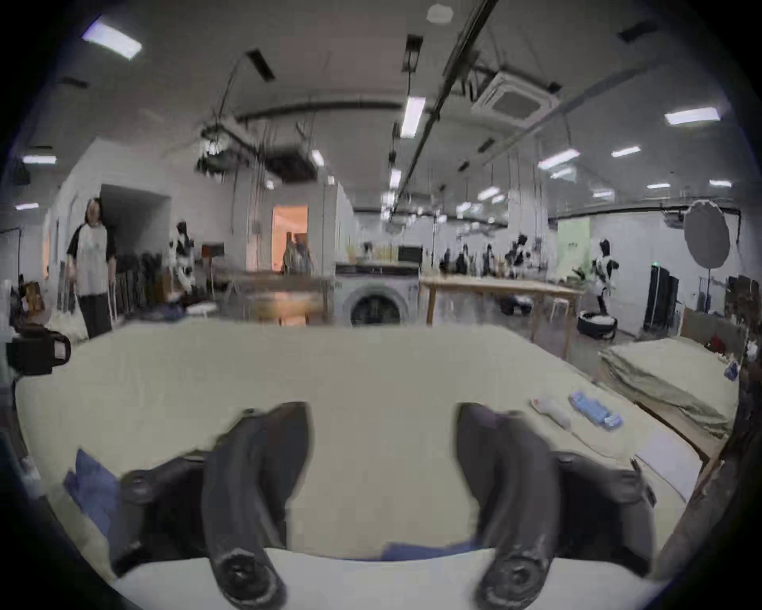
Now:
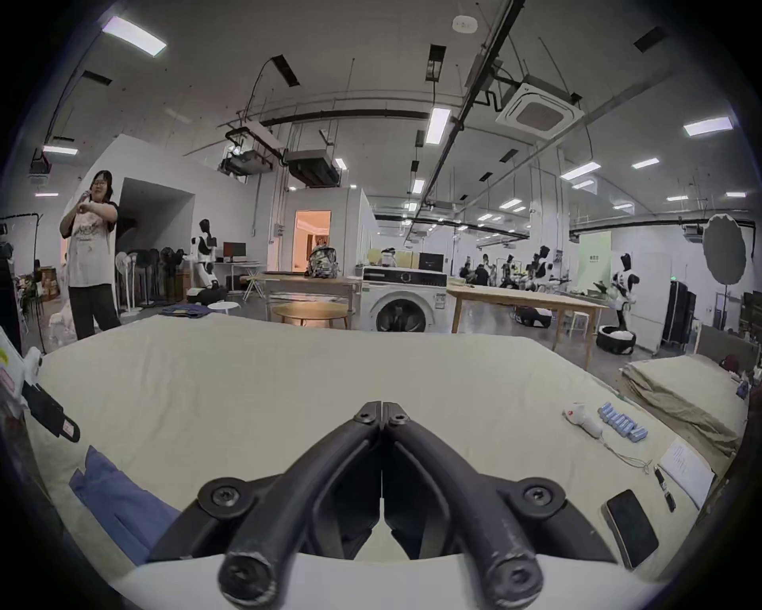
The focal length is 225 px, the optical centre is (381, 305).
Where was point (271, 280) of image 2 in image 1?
[247, 280]
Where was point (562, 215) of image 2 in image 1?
[541, 203]
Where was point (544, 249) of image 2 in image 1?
[522, 238]
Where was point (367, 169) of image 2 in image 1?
[344, 163]
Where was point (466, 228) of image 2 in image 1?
[445, 219]
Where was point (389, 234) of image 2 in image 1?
[368, 228]
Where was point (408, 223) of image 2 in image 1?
[387, 216]
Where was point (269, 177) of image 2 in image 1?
[245, 174]
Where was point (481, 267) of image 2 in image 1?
[461, 257]
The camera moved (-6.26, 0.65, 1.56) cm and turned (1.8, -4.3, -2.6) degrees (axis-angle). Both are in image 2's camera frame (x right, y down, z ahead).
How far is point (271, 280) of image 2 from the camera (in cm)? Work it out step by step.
Match in image 1: (247, 280)
Lens distortion: too large to triangulate
Depth by eye ≈ 159.7 cm
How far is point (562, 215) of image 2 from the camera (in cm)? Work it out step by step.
Match in image 1: (541, 203)
Lens distortion: too large to triangulate
Depth by eye ≈ 485.7 cm
